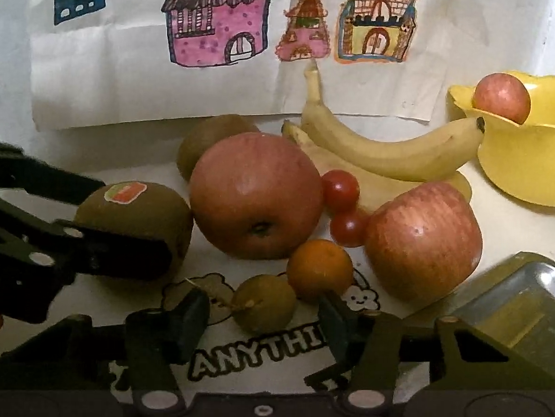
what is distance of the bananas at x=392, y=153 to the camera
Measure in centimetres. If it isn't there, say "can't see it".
The bananas at x=392, y=153 is at a depth of 24.2 centimetres.
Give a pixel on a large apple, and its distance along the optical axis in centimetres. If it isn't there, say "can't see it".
x=255, y=195, 16.1 centimetres
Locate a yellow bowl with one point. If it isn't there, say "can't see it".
x=552, y=162
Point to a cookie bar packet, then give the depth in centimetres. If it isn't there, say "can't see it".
can't see it
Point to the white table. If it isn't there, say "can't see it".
x=542, y=228
